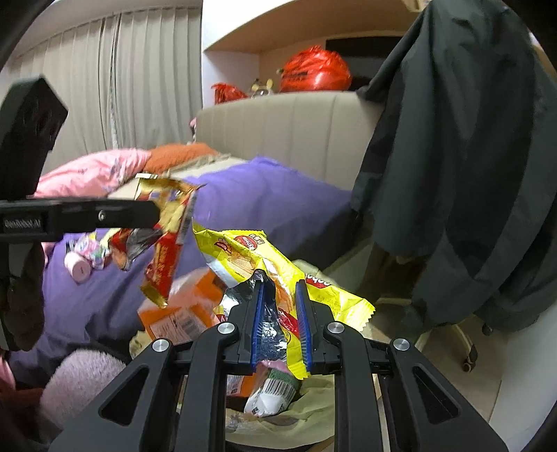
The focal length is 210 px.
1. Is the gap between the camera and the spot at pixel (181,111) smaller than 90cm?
no
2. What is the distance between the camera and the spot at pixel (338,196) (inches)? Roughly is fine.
about 24in
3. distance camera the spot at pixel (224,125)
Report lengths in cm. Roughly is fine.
about 116cm
